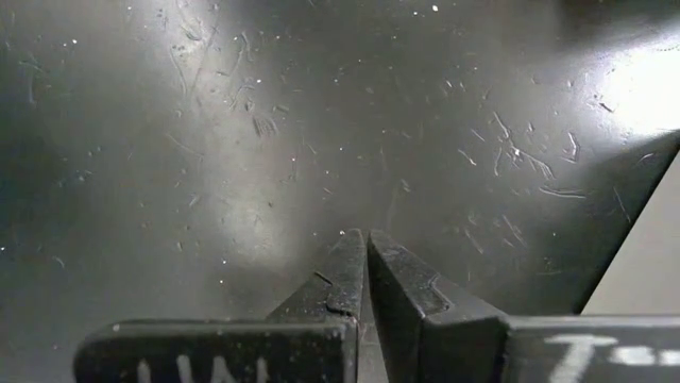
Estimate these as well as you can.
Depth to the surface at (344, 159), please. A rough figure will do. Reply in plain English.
Around 181 millimetres.

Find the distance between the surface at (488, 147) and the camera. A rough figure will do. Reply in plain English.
183 millimetres from the camera.

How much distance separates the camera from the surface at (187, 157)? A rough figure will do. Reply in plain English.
Around 179 millimetres.

